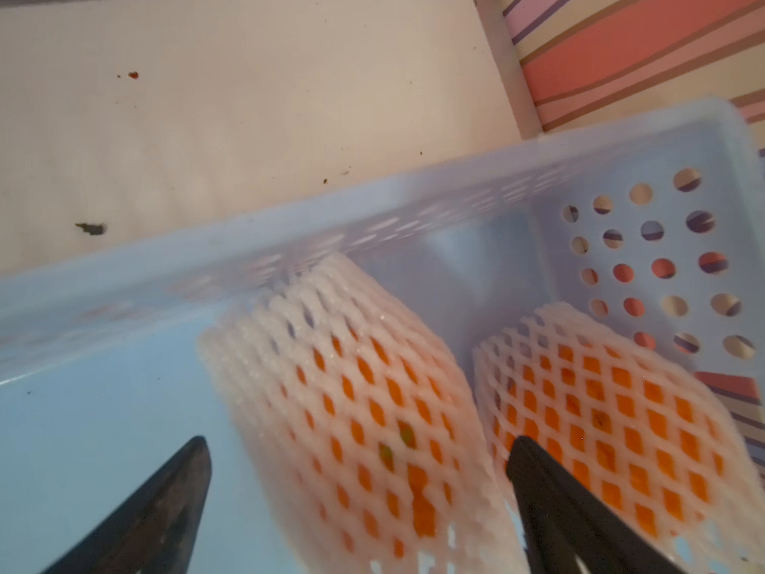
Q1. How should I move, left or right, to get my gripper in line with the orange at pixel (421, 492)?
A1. right

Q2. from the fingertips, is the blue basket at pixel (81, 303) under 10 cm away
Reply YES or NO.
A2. YES

